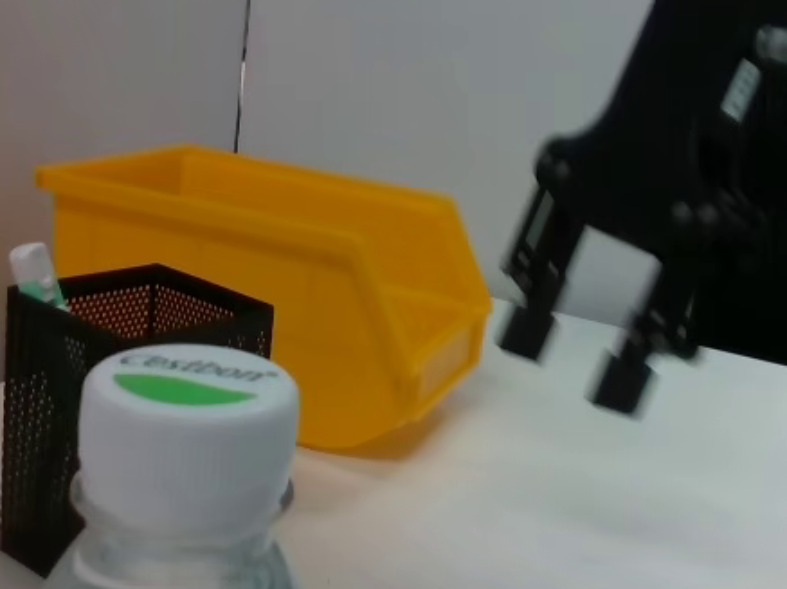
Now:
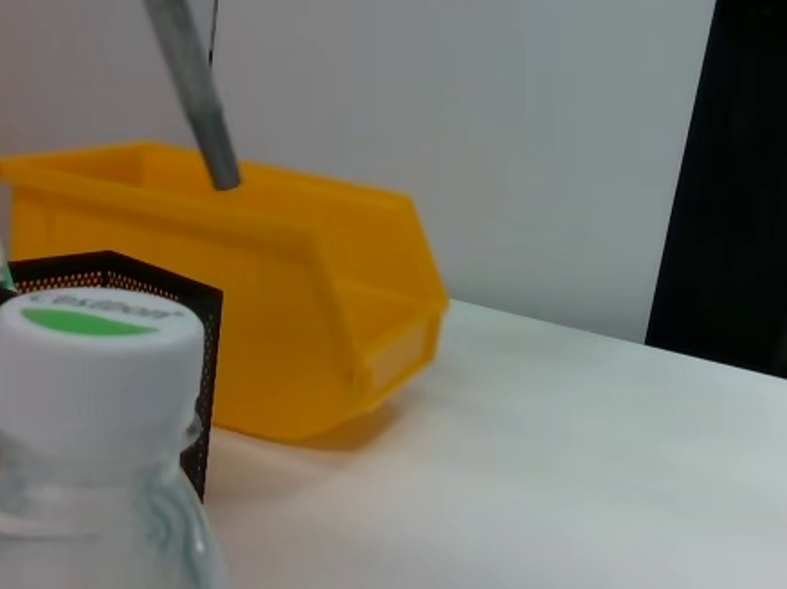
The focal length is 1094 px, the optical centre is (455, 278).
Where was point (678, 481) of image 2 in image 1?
[729, 488]
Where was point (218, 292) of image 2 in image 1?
[269, 307]
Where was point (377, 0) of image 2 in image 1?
out of view
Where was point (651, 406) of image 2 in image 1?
[696, 407]
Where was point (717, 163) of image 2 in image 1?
[749, 150]
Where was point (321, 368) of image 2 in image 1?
[368, 377]
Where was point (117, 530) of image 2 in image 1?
out of view
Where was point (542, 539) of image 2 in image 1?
[596, 551]
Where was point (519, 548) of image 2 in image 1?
[573, 561]
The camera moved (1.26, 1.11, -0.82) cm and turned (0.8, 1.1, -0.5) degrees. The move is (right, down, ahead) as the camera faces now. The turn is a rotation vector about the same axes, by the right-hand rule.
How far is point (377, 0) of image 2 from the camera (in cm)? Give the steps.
In image 1: out of view, so can't triangulate
Depth ~ 87.8 cm
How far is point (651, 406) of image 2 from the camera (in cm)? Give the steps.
In image 1: (696, 407)
Lens distortion: small
Without the rotation = (696, 407) rotated by (-0.8, -1.1, 0.5) degrees = (673, 424)
Parallax in x = 673 - 651 = 22 px
Pixels from centre = 673 - 455 = 218 px
Depth = (focal length * move right - pixels from centre * move ahead) / parallax = (1094 * 1.26 - 218 * (-0.82)) / 22 = (1378.44 - (-178.76)) / 22 = 1557.2 / 22 = 70.8 cm
